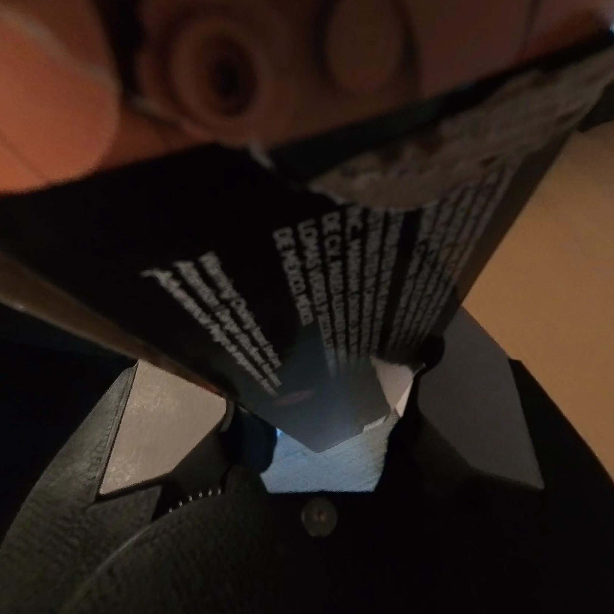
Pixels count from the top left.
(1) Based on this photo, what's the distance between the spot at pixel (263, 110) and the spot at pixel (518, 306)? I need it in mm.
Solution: 396 mm.
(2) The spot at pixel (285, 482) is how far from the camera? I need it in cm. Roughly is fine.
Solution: 93 cm.
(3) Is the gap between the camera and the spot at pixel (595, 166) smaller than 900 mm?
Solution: Yes.
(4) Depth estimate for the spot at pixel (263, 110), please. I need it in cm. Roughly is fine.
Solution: 3 cm.
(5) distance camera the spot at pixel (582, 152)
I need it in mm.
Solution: 393 mm.
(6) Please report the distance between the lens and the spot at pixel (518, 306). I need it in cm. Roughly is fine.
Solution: 34 cm.
